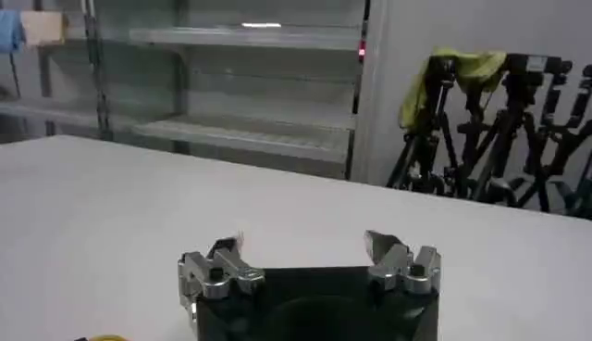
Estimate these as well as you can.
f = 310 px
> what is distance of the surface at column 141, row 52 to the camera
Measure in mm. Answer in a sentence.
In camera coordinates, the surface at column 141, row 52 has a depth of 1275 millimetres.
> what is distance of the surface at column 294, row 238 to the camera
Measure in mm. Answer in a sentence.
In camera coordinates, the surface at column 294, row 238 has a depth of 389 millimetres.
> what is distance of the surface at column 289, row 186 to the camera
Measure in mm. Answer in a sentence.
In camera coordinates, the surface at column 289, row 186 has a depth of 557 millimetres.
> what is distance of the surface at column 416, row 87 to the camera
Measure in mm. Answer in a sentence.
In camera coordinates, the surface at column 416, row 87 has a depth of 1062 millimetres.
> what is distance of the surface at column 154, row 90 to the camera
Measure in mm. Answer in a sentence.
In camera coordinates, the surface at column 154, row 90 has a depth of 1381 millimetres.
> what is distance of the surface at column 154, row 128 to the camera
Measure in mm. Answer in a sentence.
In camera coordinates, the surface at column 154, row 128 has a depth of 1246 millimetres.
